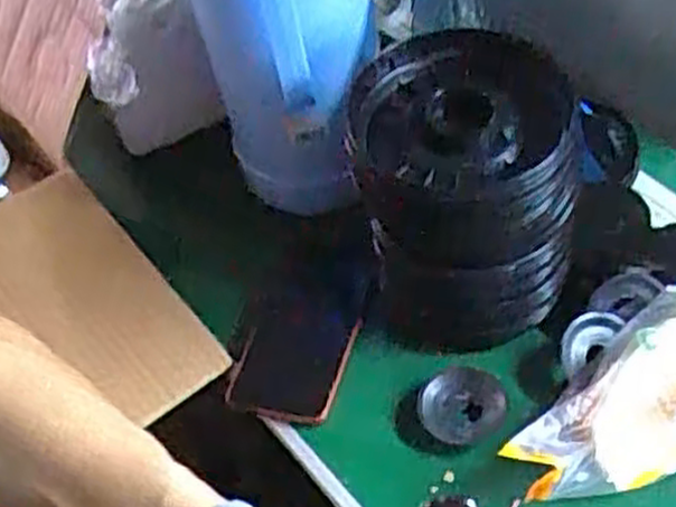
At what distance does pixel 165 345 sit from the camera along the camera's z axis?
0.677 metres

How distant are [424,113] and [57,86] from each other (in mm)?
314

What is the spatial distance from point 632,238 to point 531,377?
14.8 cm

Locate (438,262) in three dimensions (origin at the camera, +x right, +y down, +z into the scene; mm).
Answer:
(68, 6, 600)

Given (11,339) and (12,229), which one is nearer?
(11,339)

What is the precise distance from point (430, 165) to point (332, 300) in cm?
17.5

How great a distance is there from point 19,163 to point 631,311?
517 mm

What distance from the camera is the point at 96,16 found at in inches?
26.40

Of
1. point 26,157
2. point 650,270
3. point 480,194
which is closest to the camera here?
point 480,194

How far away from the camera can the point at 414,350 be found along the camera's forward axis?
2.166 feet

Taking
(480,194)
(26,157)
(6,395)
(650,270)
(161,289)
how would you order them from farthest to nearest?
1. (26,157)
2. (161,289)
3. (650,270)
4. (480,194)
5. (6,395)

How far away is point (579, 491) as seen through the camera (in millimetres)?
548

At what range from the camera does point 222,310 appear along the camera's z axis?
750 millimetres

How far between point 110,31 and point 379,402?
333 mm

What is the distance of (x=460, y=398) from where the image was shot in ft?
1.989

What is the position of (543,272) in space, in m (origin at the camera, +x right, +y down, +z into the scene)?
(0.144, 0.013, 0.614)

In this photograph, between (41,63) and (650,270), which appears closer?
(650,270)

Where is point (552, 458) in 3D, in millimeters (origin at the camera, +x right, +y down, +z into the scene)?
(127, 122, 515)

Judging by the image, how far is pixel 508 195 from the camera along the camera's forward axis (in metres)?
0.528

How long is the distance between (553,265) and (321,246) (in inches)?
6.66

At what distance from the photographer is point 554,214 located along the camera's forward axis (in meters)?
0.577

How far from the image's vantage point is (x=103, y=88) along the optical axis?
2.261 feet

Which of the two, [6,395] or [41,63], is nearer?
[6,395]
